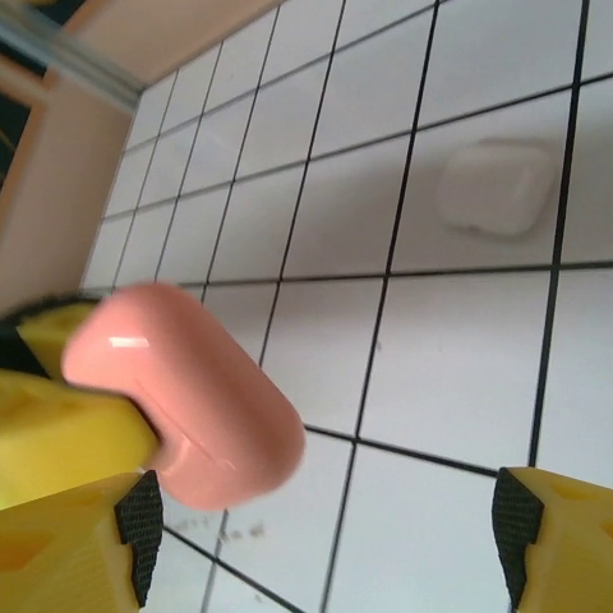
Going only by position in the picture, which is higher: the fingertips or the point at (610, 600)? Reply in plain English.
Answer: In the picture, the fingertips appear higher than the point at (610, 600).
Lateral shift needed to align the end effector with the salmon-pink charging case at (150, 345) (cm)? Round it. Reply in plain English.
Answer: Compared with the fingertips, the salmon-pink charging case at (150, 345) sits off to the side by 4 cm left.
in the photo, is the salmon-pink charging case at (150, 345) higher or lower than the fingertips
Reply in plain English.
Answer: The salmon-pink charging case at (150, 345) is higher in the photo.
